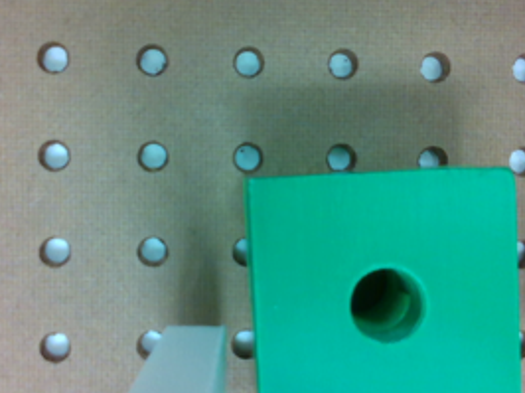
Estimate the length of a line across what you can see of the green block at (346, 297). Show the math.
Actual size ≈ 5.9 cm
Edge pixels: (253, 300), (518, 294)
Apparent size = √((518 − 253)² + (300 − 294)²) = 265 px
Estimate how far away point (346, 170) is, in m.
0.165
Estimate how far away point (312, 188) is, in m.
0.133
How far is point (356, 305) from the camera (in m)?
0.160
